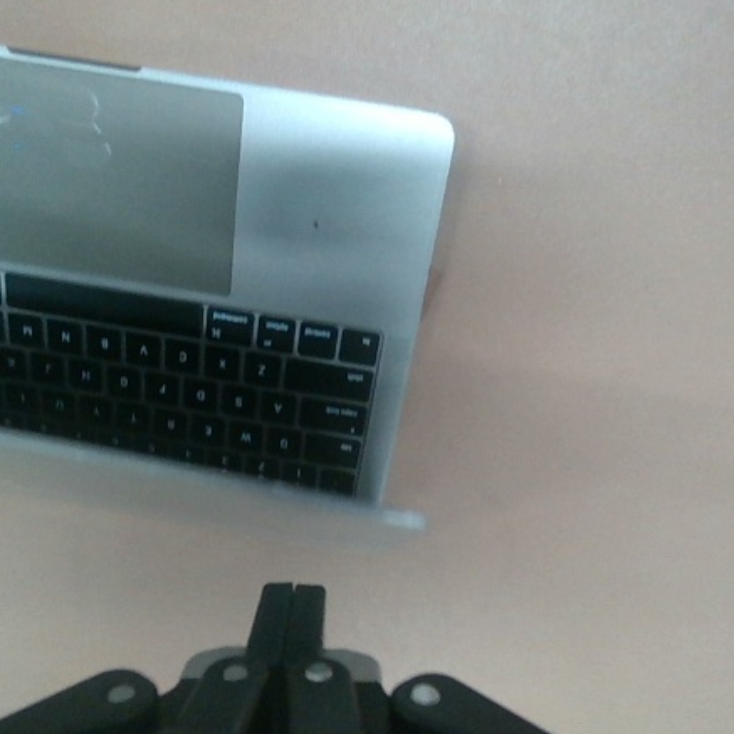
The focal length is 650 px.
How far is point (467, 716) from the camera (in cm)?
10.3
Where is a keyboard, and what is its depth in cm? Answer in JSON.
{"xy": [252, 393], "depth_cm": 30.5}
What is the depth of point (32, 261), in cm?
28.6
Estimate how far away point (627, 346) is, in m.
0.289
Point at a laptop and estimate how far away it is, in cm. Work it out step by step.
Location: (165, 269)
Opposite edges: (66, 443), (128, 67)
Size in the image = √((128 - 66)² + (443 - 67)²) = 381 px
Real size ≈ 17.9 cm
Depth = focal length × real size / size in the image = 650 × 17.9 / 381 = 30.5 cm
